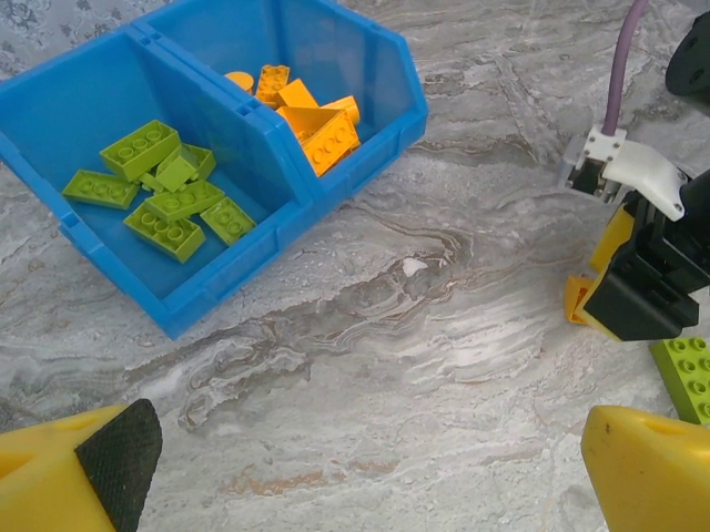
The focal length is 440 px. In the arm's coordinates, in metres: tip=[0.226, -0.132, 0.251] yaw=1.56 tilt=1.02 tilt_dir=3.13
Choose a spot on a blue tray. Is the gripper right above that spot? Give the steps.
Blue tray: at (159, 67)
Where the gripper would land: (370, 509)
Gap right in the picture ≈ -0.182 m
Gap up in the picture ≈ 0.331 m
Picture right, in the arm's axes = (cos(yaw), sin(yaw)) = (cos(1.56), sin(1.56)) = (0.011, 1.000)
Picture up, in the arm's axes = (-sin(yaw), cos(yaw)) = (-1.000, 0.011)
Move = gap right × picture right + gap up × picture up = -0.182 × (0.011, 1.000) + 0.331 × (-1.000, 0.011) = (-0.333, -0.178) m
Goal = tip + move = (0.226, -0.132) + (-0.333, -0.178) = (-0.107, -0.310) m
Length of the move = √((-0.333)² + (-0.178)²) = 0.378 m
Lined up (within 0.02 m)? 0.378 ≥ 0.02, so no
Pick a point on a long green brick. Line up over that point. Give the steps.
Long green brick: at (179, 238)
Where the gripper would land: (370, 509)
Gap right in the picture ≈ -0.163 m
Gap up in the picture ≈ 0.203 m
Picture right, in the arm's axes = (cos(yaw), sin(yaw)) = (cos(1.56), sin(1.56)) = (0.011, 1.000)
Picture up, in the arm's axes = (-sin(yaw), cos(yaw)) = (-1.000, 0.011)
Move = gap right × picture right + gap up × picture up = -0.163 × (0.011, 1.000) + 0.203 × (-1.000, 0.011) = (-0.205, -0.161) m
Goal = tip + move = (0.226, -0.132) + (-0.205, -0.161) = (0.021, -0.293) m
Length of the move = √((-0.205)² + (-0.161)²) = 0.261 m
Already lined up (within 0.02 m)? 0.261 ≥ 0.02, so no
